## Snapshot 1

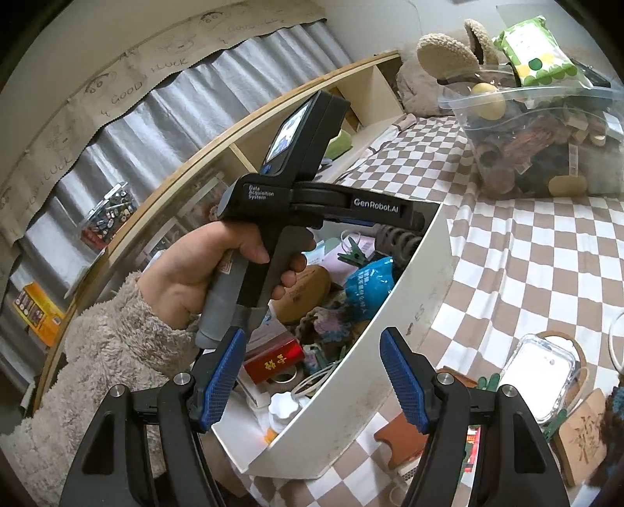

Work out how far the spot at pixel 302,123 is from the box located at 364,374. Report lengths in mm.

191

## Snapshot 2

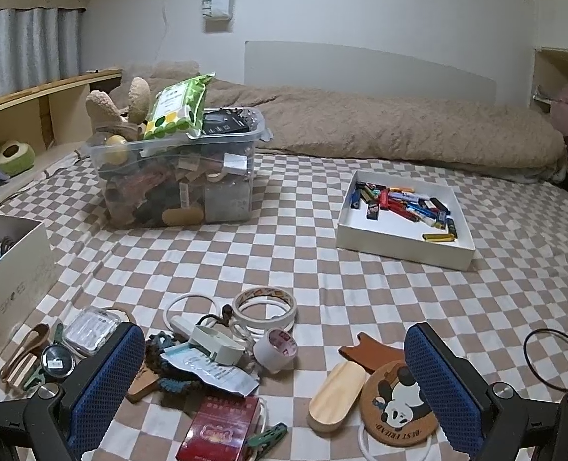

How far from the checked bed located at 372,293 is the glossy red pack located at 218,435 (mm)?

316

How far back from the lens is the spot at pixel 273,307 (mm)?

428

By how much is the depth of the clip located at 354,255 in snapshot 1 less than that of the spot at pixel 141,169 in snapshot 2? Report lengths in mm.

239

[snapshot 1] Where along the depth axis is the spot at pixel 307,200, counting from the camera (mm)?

143

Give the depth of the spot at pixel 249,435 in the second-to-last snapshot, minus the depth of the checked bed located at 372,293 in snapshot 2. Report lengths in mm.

-260

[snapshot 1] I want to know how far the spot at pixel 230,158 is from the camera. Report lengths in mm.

534

